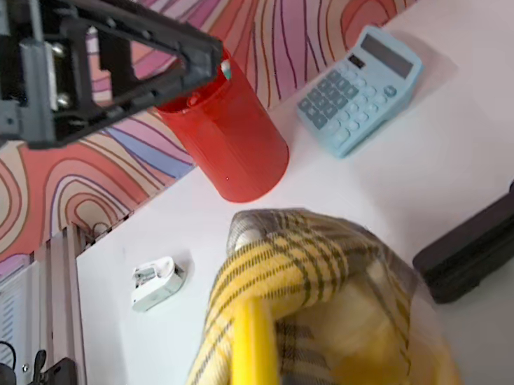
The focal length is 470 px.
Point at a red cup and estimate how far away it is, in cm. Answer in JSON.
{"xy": [220, 123], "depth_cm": 50.1}
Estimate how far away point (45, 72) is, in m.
0.211
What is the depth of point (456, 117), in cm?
52.2
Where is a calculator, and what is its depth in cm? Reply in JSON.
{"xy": [360, 94], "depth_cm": 58.1}
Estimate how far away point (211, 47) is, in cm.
22.6
